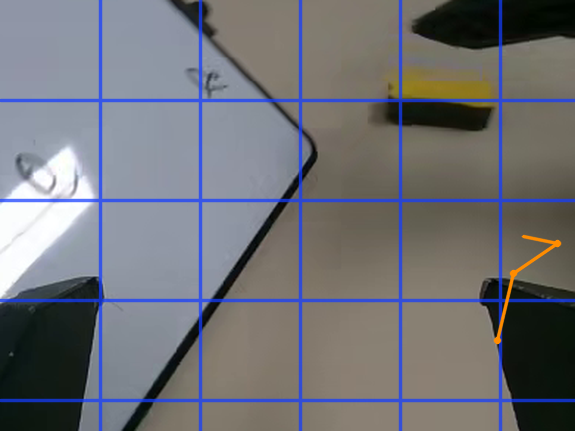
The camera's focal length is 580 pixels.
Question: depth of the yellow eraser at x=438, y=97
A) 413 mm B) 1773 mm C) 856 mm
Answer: A

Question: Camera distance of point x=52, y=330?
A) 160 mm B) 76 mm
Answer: B

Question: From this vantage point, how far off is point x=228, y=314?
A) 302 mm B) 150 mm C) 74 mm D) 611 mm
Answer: A

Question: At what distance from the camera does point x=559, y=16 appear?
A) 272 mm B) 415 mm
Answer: A

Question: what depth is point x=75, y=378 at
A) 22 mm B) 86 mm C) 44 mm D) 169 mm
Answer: B

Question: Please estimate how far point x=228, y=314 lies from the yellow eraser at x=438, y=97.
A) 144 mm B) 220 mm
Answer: B

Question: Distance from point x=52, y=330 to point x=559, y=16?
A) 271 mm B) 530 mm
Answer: A

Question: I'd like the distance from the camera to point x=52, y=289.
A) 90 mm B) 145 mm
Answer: A

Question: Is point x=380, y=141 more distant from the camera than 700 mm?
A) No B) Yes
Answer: A

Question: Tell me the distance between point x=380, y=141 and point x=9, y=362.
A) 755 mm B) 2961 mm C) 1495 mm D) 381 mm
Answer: D

